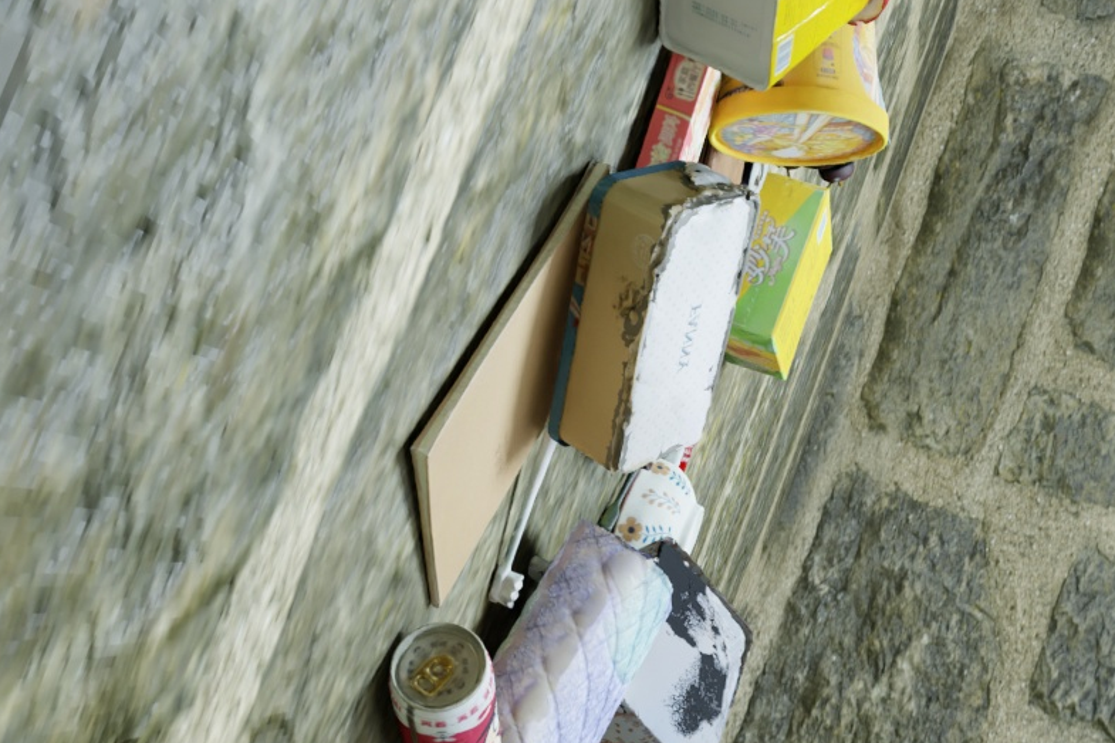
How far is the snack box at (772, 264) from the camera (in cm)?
128.9
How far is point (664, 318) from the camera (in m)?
0.702
